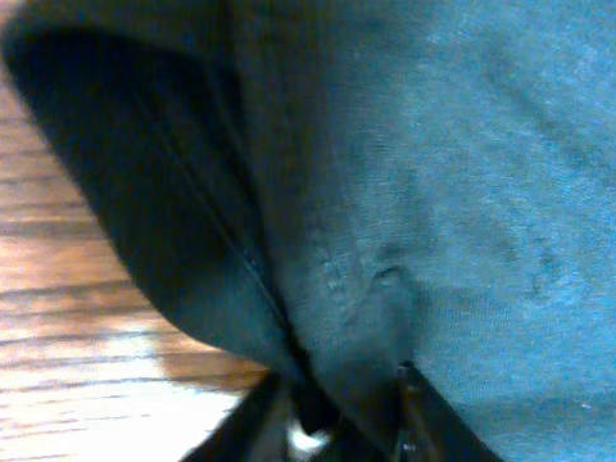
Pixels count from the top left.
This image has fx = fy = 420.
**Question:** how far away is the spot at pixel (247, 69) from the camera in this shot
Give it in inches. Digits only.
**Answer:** 2.8

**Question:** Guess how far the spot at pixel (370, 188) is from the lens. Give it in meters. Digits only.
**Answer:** 0.080

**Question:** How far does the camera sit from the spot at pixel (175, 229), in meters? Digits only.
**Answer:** 0.080

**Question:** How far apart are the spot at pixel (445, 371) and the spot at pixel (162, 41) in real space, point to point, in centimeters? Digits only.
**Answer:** 8.6

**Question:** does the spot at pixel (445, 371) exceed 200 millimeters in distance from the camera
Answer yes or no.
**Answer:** no

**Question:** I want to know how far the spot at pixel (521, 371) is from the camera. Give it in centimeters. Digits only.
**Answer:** 9.4

